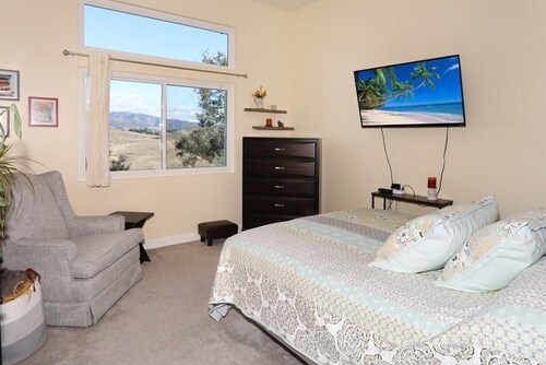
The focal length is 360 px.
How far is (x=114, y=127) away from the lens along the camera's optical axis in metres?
4.03

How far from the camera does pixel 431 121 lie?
3.40 m

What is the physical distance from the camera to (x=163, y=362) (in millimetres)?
2108

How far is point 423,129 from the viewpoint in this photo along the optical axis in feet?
12.1

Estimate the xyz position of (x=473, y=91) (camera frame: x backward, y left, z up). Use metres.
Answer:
(-3.28, -1.85, 0.84)

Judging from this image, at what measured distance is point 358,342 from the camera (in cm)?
149

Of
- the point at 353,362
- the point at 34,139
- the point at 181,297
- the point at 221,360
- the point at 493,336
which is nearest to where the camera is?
the point at 493,336

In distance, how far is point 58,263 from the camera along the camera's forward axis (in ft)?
8.09

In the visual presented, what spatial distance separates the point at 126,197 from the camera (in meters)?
4.09

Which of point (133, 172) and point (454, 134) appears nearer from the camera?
point (454, 134)

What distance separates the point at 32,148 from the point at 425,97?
376cm

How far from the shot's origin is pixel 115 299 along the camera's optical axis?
2829 millimetres

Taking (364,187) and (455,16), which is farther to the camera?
(364,187)

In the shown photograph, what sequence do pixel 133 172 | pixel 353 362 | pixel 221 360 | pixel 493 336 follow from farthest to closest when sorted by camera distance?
1. pixel 133 172
2. pixel 221 360
3. pixel 353 362
4. pixel 493 336

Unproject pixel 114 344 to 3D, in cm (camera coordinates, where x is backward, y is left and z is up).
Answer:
(-228, 96, -98)

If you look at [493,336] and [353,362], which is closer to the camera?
[493,336]

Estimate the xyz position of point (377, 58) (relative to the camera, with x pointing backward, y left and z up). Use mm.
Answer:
(-4055, -1187, 1408)

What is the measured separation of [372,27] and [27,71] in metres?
3.55

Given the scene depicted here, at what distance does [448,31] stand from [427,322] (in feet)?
10.2

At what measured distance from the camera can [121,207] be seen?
407cm

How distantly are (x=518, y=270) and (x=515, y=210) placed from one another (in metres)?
2.04

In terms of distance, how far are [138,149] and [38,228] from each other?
1633 mm

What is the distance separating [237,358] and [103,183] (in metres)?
2.52
